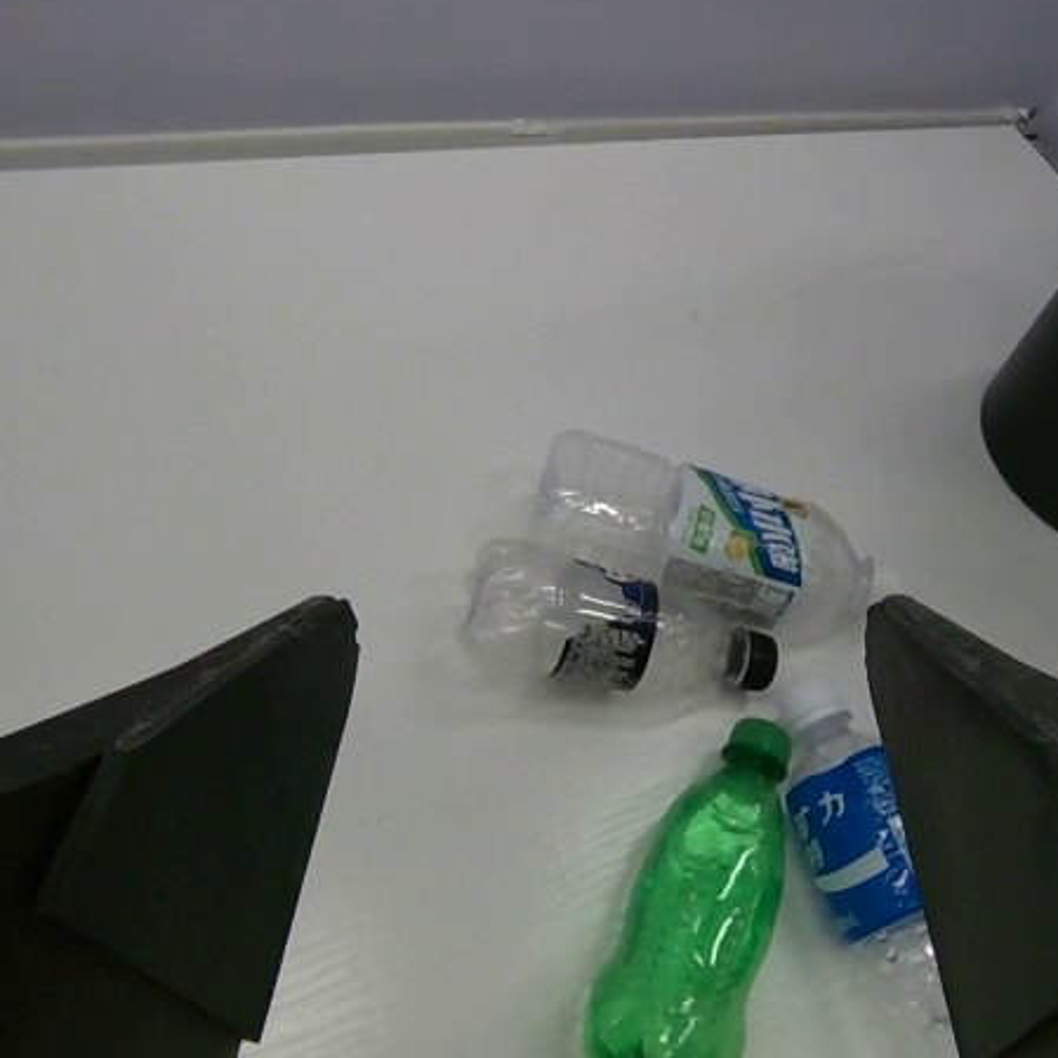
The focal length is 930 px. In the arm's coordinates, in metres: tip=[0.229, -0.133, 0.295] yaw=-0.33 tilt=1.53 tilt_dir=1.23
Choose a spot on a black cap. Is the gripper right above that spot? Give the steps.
Black cap: pixel (752, 651)
Spot straight below the gripper: (478, 957)
Offset right in the image ≈ 0.118 m
Offset up in the image ≈ 0.137 m
Image right, in the arm's axes = (cos(yaw), sin(yaw)) = (cos(-0.33), sin(-0.33)) = (0.946, -0.324)
Image up, in the arm's axes = (-sin(yaw), cos(yaw)) = (0.324, 0.946)
Move = offset right × image right + offset up × image up = 0.118 × (0.946, -0.324) + 0.137 × (0.324, 0.946) = (0.156, 0.091) m
New position = tip + move = (0.229, -0.133) + (0.156, 0.091) = (0.385, -0.042) m
Length of the move = √(0.156² + 0.091²) = 0.181 m
Lined up (within 0.02 m)? 0.181 ≥ 0.02, so no
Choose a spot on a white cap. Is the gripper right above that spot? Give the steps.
White cap: pixel (807, 703)
Spot straight below the gripper: (478, 957)
Offset right in the image ≈ 0.141 m
Offset up in the image ≈ 0.109 m
Image right, in the arm's axes = (cos(yaw), sin(yaw)) = (cos(-0.33), sin(-0.33)) = (0.946, -0.324)
Image up, in the arm's axes = (-sin(yaw), cos(yaw)) = (0.324, 0.946)
Move = offset right × image right + offset up × image up = 0.141 × (0.946, -0.324) + 0.109 × (0.324, 0.946) = (0.169, 0.057) m
New position = tip + move = (0.229, -0.133) + (0.169, 0.057) = (0.398, -0.076) m
Length of the move = √(0.169² + 0.057²) = 0.178 m
Lined up (within 0.02 m)? 0.178 ≥ 0.02, so no
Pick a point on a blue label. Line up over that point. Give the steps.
Blue label: pixel (842, 809)
Spot straight below the gripper: (478, 957)
Offset right in the image ≈ 0.147 m
Offset up in the image ≈ 0.055 m
Image right, in the arm's axes = (cos(yaw), sin(yaw)) = (cos(-0.33), sin(-0.33)) = (0.946, -0.324)
Image up, in the arm's axes = (-sin(yaw), cos(yaw)) = (0.324, 0.946)
Move = offset right × image right + offset up × image up = 0.147 × (0.946, -0.324) + 0.055 × (0.324, 0.946) = (0.157, 0.004) m
New position = tip + move = (0.229, -0.133) + (0.157, 0.004) = (0.386, -0.129) m
Length of the move = √(0.157² + 0.004²) = 0.157 m
Lined up before the move (within 0.02 m)? 0.157 ≥ 0.02, so no
